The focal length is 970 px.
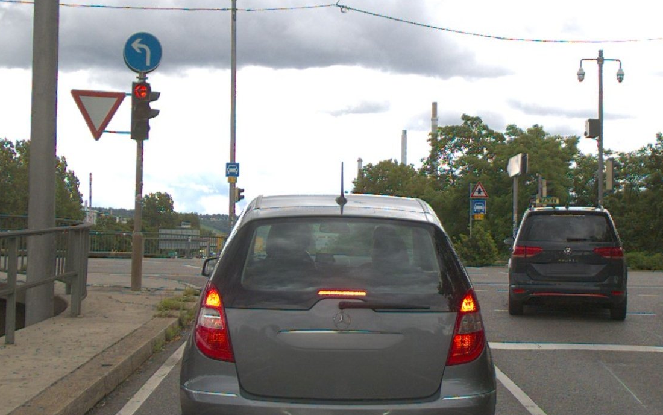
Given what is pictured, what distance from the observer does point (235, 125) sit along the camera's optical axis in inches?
1826

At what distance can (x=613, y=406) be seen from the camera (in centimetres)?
770

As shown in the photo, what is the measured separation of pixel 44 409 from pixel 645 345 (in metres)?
7.46

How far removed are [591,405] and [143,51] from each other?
982 centimetres

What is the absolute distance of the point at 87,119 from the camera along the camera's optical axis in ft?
49.4

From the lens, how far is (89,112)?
592 inches

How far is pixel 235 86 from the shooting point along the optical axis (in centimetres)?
4649

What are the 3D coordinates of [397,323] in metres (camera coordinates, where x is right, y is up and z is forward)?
(0.34, -0.57, 5.03)

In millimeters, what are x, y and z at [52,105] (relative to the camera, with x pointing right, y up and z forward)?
(-3293, 1152, 11567)

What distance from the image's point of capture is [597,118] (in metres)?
29.1

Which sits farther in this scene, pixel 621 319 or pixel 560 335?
pixel 621 319

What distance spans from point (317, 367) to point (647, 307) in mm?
12453

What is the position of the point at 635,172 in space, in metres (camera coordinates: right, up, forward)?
(18.59, 2.06, 59.07)

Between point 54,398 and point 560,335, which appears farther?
point 560,335

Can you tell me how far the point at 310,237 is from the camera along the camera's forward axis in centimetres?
617

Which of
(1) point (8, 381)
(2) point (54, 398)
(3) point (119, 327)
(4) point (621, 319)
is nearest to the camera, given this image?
(2) point (54, 398)

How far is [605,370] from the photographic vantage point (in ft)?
30.7

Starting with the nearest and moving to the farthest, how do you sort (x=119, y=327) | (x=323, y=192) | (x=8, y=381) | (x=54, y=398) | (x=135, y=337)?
(x=323, y=192)
(x=54, y=398)
(x=8, y=381)
(x=135, y=337)
(x=119, y=327)

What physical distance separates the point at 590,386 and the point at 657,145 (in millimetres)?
45164

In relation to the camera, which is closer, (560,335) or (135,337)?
(135,337)

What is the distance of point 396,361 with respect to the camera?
16.5 feet

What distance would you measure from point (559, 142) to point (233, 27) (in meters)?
21.3

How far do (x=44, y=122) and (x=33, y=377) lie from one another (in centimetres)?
481
